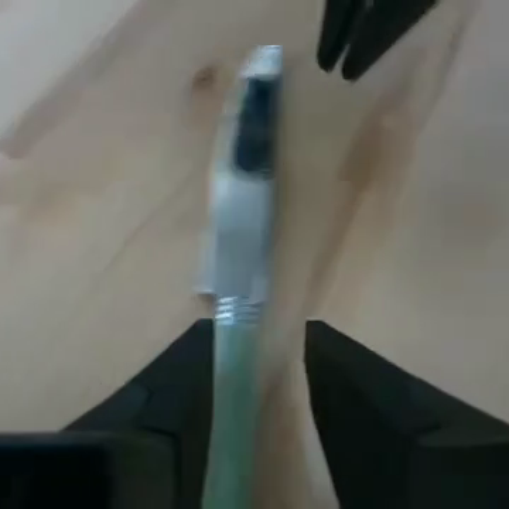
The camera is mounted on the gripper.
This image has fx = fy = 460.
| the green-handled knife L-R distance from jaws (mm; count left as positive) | 5 |
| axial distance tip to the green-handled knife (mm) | 32 |
